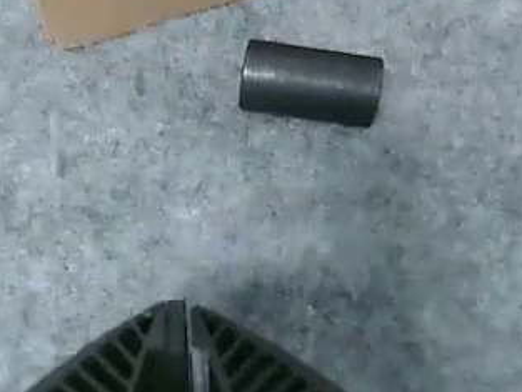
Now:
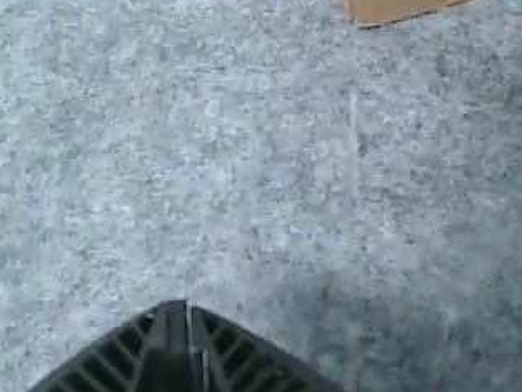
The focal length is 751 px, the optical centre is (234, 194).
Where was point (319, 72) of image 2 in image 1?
[21, 93]
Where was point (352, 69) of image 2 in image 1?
[54, 89]
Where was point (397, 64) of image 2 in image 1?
[98, 84]
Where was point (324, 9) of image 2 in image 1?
[28, 29]
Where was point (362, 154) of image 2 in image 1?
[62, 174]
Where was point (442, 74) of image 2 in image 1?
[141, 93]
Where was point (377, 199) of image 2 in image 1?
[78, 218]
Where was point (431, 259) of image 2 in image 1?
[129, 273]
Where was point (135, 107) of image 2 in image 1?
out of view
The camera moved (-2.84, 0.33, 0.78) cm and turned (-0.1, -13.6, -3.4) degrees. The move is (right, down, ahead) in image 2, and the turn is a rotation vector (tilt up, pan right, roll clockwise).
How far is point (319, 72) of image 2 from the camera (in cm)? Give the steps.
Same point in image 1: (21, 93)
Lens distortion: small
Corrected for the turn = (21, 93) rotated by (0.1, 13.6, 3.4) degrees = (211, 89)
Shift in x = 211 - 319 = -108 px
Pixels from centre = 211 - 234 = -23 px
Depth = (focal length * move right - pixels from centre * move ahead) / shift = (751 * (-2.84) - (-23) * 0.78) / (-108) = (-2132.84 - (-17.94)) / (-108) = -2114.9 / (-108) = 19.6 cm
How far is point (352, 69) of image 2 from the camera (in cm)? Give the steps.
Same point in image 1: (54, 89)
Lens distortion: small
Corrected for the turn = (54, 89) rotated by (0.1, 13.6, 3.4) degrees = (242, 85)
Shift in x = 242 - 352 = -110 px
Pixels from centre = 242 - 234 = 8 px
Depth = (focal length * move right - pixels from centre * move ahead) / shift = (751 * (-2.84) - 8 * 0.78) / (-110) = (-2132.84 - 6.24) / (-110) = -2139.08 / (-110) = 19.4 cm
